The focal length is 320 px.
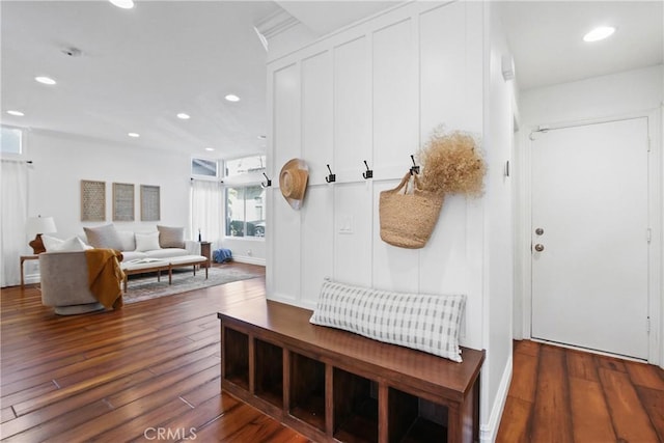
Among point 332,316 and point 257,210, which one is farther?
point 257,210

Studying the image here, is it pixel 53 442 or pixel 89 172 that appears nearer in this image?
pixel 53 442

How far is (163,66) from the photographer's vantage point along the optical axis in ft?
9.99

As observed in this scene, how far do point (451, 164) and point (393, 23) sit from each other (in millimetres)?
972

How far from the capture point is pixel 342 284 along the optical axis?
195 centimetres

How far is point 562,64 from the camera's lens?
2.57 m

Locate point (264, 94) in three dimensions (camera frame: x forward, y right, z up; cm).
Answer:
(384, -82, 153)

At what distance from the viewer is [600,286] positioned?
9.08 feet

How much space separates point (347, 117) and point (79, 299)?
3692mm

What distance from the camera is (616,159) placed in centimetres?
271

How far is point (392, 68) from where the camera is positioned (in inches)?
72.0

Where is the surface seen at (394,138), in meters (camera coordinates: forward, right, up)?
(1.81, 0.36, 0.47)

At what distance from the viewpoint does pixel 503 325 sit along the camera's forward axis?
2.05 metres

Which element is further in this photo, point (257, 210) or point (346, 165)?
point (257, 210)

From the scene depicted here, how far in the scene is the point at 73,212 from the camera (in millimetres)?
5672

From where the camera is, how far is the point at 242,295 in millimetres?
4602

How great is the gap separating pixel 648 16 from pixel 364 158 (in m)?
1.98

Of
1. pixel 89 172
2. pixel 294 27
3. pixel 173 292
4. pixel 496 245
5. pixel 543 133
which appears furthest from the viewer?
pixel 89 172

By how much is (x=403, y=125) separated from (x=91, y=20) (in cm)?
240

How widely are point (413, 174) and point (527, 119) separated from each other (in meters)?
2.21

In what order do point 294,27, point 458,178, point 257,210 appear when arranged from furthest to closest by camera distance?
1. point 257,210
2. point 294,27
3. point 458,178

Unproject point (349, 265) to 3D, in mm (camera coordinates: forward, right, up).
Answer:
(2002, 108, -275)

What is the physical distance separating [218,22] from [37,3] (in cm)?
116
